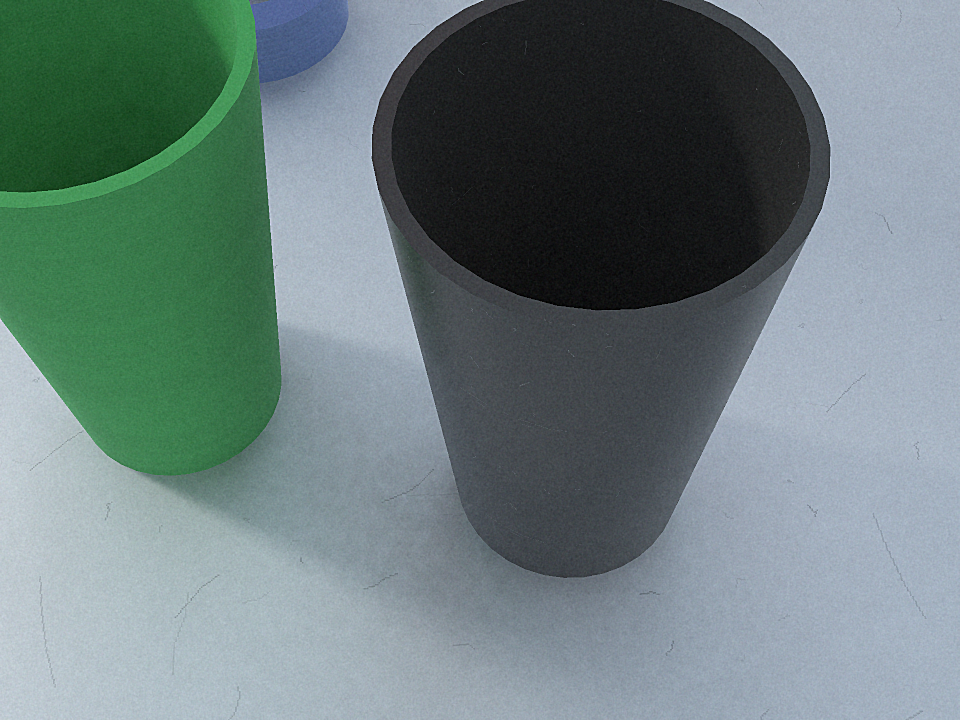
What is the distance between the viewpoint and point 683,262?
0.27 metres

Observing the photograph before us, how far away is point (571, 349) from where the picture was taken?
197 millimetres

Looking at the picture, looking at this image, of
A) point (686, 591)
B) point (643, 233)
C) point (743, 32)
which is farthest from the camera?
point (686, 591)

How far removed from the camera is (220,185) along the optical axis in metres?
0.23

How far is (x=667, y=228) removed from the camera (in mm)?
262

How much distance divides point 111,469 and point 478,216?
0.11 metres

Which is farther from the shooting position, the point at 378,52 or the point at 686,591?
the point at 378,52

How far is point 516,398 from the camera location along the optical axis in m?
0.22

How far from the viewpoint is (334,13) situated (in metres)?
0.37

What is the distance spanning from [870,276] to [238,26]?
0.17 m

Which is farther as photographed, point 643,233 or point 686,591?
point 686,591

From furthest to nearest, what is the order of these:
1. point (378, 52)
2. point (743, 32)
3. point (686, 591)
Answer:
point (378, 52)
point (686, 591)
point (743, 32)

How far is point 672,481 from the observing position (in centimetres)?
25.7

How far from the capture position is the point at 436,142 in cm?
23.3

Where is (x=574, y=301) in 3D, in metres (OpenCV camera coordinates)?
(0.020, -0.012, 0.289)

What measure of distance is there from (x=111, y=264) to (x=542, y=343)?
0.252ft

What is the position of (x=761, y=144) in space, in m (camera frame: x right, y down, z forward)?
(0.047, -0.036, 0.227)

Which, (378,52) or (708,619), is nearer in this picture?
(708,619)

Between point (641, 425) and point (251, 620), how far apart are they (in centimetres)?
10.7

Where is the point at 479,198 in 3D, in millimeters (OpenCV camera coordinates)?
(0, -30, 254)

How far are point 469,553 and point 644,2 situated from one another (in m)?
0.12

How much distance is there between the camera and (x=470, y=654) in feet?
0.93

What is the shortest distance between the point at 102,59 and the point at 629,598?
0.500 ft
